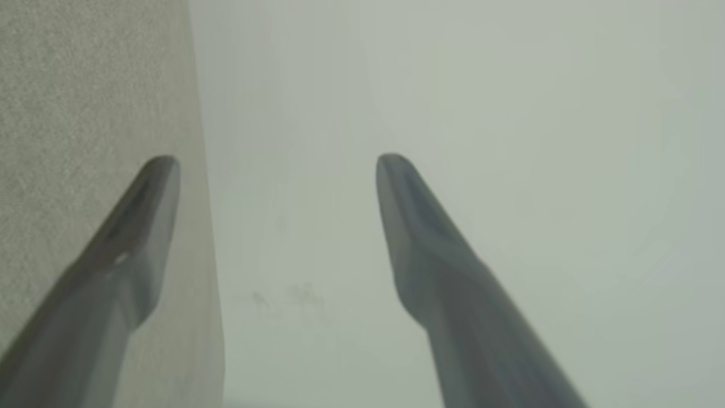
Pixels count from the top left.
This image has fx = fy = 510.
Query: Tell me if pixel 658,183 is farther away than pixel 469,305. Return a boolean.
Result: true
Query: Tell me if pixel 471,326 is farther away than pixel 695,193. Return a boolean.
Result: false
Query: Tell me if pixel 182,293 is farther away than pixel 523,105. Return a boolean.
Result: false
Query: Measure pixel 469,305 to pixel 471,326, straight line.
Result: 0.3 cm
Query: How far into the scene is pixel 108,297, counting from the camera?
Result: 7.1 cm
